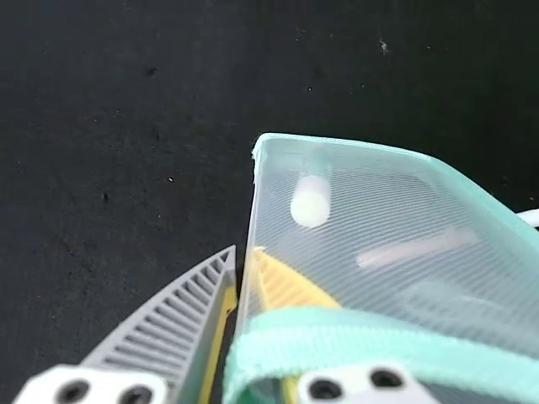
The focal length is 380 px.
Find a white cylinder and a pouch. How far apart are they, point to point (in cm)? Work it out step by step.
White cylinder: at (309, 202), depth ≈ 21.0 cm
Pouch: at (380, 226), depth ≈ 20.1 cm
Offset across the image ≈ 3.8 cm
Depth offset = 21.0 − 20.1 = 0.9 cm
Total distance = √(offset across the image² + depth offset²) = √(3.8² + 0.9²) = 3.9 cm
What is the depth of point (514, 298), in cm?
16.5
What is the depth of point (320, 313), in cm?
9.4
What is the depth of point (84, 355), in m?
0.243
